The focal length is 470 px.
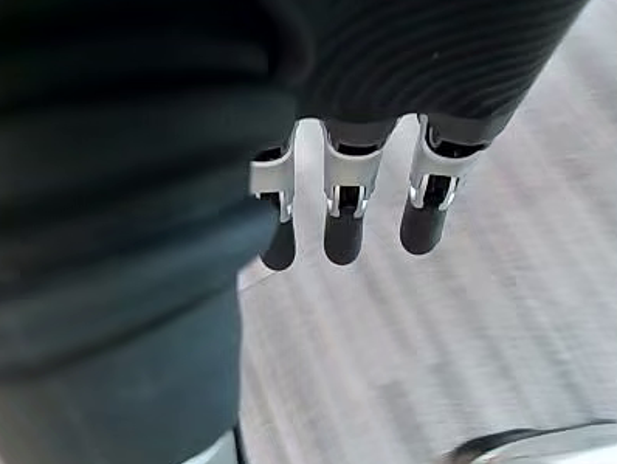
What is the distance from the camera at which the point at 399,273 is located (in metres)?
0.558

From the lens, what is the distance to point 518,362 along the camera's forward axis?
49.0cm

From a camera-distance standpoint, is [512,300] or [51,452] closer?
[51,452]

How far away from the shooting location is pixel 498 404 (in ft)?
1.589

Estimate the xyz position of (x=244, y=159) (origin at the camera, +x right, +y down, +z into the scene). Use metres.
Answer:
(-0.009, -0.009, 0.064)

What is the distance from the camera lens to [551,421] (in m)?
0.464

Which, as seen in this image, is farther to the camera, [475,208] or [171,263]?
[475,208]

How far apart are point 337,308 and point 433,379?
0.461ft

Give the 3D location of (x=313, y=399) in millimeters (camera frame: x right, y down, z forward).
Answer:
(7, 204, 550)

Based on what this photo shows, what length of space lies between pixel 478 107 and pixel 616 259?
0.480 m

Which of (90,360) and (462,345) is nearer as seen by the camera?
(90,360)

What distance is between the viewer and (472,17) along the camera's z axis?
0.075m

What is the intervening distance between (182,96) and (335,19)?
2.6cm

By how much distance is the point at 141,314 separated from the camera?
60 millimetres

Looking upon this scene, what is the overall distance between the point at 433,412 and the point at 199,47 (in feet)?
1.711

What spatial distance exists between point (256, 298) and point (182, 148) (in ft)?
1.862

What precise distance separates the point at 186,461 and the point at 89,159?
0.049 m

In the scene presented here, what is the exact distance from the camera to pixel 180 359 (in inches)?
2.58

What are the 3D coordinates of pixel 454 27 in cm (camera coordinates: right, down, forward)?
(2.2, -3.0, 7.6)

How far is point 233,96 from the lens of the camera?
0.059 meters

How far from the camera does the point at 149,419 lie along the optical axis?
6.5 centimetres
